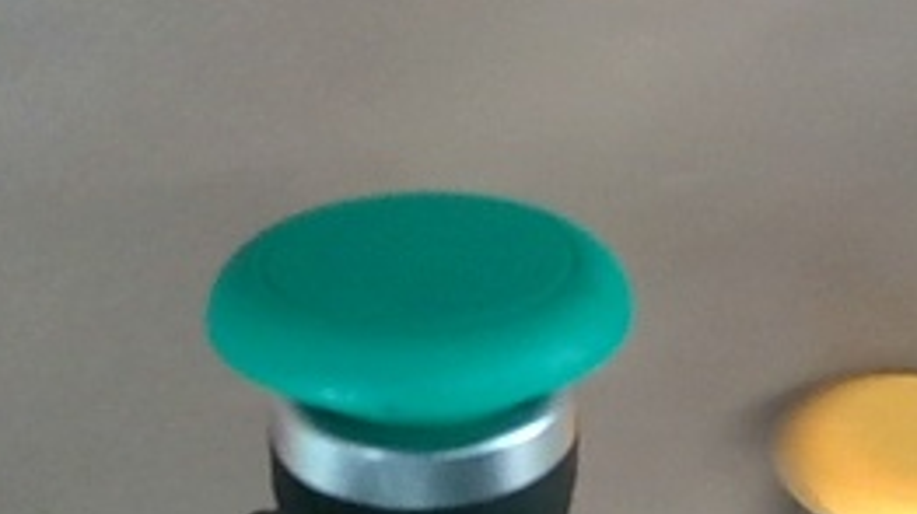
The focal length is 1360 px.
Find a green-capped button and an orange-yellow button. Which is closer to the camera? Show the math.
Green-capped button: pixel (414, 316), depth ≈ 11.6 cm
Orange-yellow button: pixel (911, 459), depth ≈ 21.0 cm
Comparison: 11.6 < 21.0
Closer to the camera: green-capped button
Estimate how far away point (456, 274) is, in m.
0.123
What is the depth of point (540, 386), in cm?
11.5
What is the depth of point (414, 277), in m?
0.122
